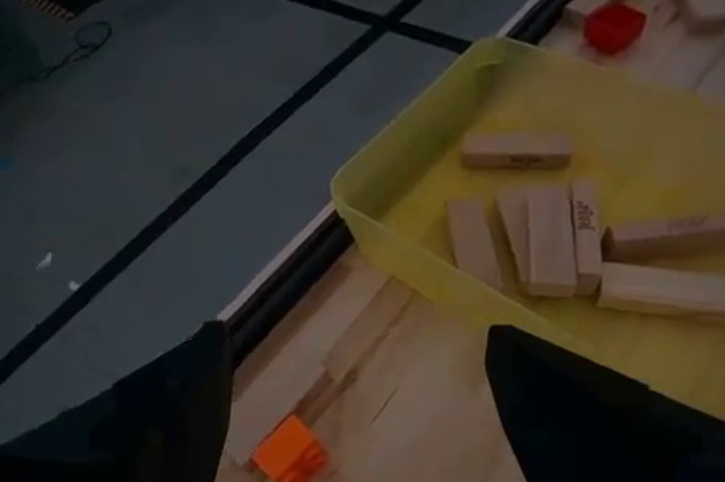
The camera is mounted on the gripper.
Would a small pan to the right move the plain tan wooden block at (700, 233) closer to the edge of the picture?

no

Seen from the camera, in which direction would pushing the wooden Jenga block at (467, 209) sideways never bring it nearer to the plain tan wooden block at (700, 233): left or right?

left

